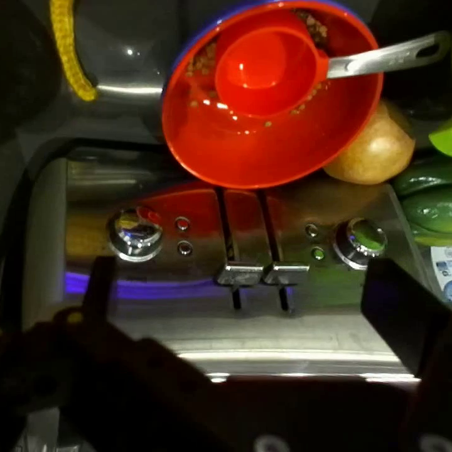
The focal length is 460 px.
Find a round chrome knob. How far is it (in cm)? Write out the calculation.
Position in the image: (135, 233)
Edge pixels: (132, 208), (138, 261)
Span in pixels = √((138 - 132)² + (261 - 208)²) = 53 px
Real span ≈ 3.5 cm
Depth = focal length × real span / span in pixels = 460 × 3.5 / 53 = 30.4 cm
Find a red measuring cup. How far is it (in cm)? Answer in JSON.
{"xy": [258, 69], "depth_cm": 30.3}
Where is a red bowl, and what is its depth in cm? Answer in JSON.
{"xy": [258, 153], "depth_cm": 34.4}
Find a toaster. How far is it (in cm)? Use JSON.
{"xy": [194, 317], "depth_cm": 28.4}
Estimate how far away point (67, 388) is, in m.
0.12
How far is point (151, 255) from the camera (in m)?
0.30
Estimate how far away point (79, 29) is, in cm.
28.6
